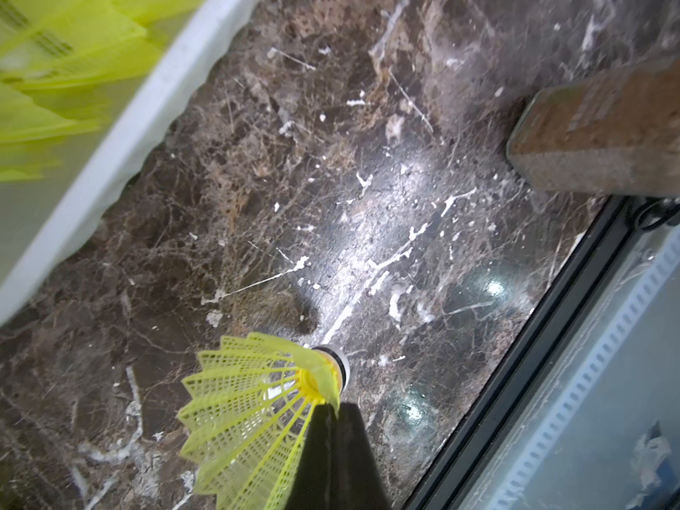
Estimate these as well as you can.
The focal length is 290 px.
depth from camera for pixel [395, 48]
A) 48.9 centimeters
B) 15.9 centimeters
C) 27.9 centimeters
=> B)
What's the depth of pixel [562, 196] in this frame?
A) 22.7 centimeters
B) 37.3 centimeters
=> A)
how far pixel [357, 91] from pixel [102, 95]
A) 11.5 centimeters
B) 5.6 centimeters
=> A)
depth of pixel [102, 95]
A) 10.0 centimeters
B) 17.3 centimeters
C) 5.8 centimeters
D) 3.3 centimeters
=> A)
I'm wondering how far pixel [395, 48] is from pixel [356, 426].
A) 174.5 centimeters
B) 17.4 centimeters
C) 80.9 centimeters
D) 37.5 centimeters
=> B)
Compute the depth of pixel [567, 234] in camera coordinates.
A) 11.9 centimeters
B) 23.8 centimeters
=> B)
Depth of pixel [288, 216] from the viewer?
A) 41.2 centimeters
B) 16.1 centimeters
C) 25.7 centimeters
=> B)
